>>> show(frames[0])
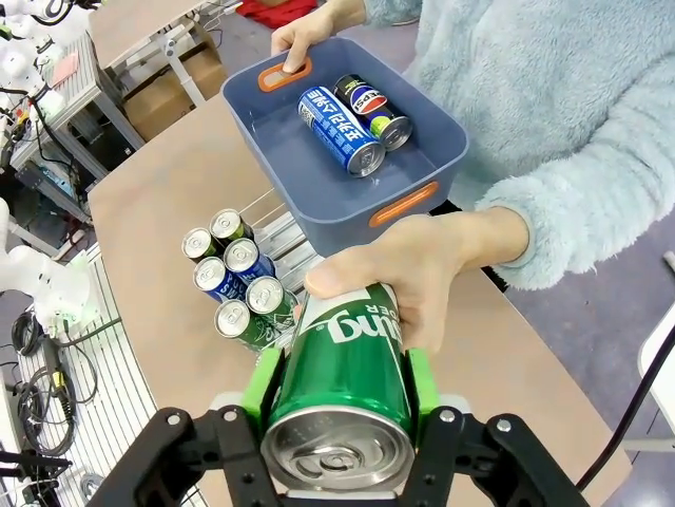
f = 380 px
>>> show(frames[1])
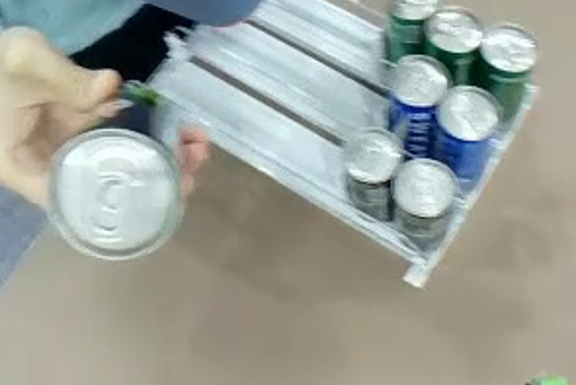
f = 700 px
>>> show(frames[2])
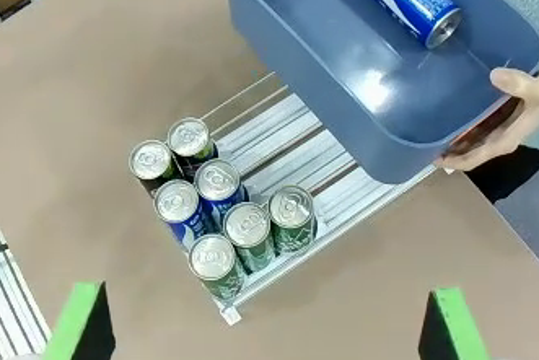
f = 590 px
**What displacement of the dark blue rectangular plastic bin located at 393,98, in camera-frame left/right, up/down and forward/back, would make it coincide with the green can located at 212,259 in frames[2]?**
left: 18.4 centimeters, then down: 17.2 centimeters, then forward: 5.5 centimeters

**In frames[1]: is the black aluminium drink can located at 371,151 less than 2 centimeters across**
no

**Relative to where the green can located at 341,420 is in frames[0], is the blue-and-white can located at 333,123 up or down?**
up

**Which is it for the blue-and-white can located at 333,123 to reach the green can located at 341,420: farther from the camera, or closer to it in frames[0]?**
closer

